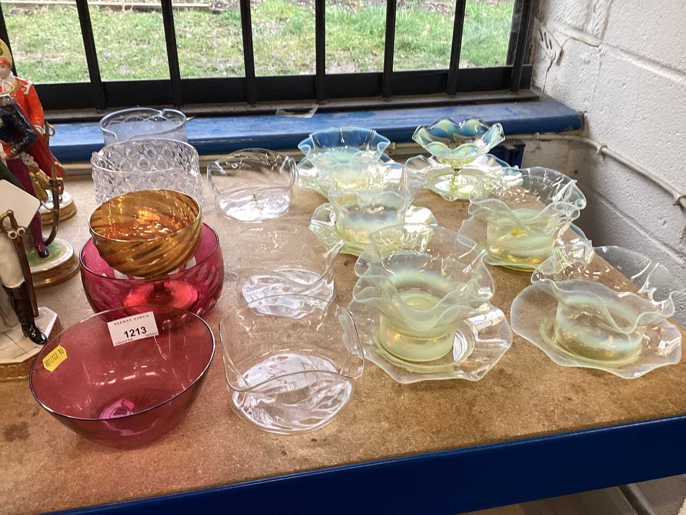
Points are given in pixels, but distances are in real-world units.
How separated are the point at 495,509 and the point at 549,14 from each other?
136 centimetres

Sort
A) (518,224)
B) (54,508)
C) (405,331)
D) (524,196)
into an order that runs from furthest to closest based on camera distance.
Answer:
(524,196), (518,224), (405,331), (54,508)

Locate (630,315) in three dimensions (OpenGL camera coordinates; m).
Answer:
(0.40, -0.08, -0.80)

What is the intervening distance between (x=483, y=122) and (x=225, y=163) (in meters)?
0.59

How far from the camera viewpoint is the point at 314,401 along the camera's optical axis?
0.68 m

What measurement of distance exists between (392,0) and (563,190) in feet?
2.76

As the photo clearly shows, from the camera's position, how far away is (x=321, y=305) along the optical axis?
78 centimetres

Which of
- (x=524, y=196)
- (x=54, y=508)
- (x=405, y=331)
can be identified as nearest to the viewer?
(x=54, y=508)

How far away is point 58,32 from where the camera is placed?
1.54m

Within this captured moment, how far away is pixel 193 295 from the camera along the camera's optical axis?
78cm

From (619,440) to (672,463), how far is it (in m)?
0.11

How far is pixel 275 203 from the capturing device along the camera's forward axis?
114 centimetres

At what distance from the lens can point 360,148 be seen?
129 cm

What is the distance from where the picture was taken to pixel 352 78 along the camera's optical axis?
1.69 m

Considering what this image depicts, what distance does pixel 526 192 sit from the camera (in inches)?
43.7

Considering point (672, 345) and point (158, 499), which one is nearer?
point (158, 499)

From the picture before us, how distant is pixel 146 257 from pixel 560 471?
0.56 m

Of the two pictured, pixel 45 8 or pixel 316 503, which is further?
pixel 45 8

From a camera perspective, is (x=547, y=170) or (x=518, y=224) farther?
(x=547, y=170)

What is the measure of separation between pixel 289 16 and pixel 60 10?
0.61 meters

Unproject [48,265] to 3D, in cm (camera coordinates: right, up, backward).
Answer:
(-45, -1, -87)

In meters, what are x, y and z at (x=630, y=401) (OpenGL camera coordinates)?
(0.34, -0.17, -0.68)

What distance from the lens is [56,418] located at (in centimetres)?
58
